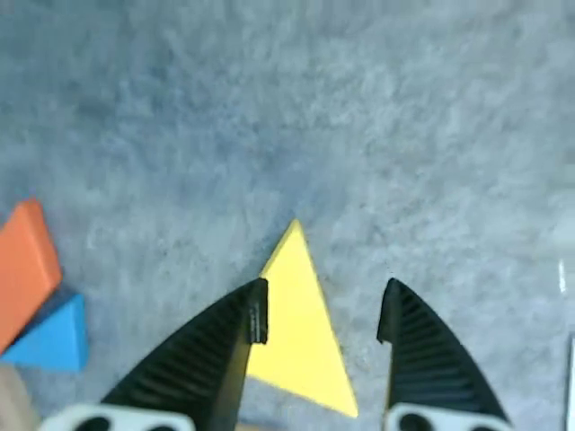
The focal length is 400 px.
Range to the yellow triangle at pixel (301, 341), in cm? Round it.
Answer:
Estimated at 16 cm.
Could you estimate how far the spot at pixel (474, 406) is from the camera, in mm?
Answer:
78 mm.
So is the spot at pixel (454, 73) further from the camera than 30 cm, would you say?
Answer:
No
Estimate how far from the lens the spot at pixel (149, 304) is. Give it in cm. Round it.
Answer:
It's roughly 16 cm from the lens.
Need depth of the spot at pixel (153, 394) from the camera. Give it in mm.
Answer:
I'd estimate 78 mm.
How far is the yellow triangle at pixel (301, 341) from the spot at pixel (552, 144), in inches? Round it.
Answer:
About 4 in.
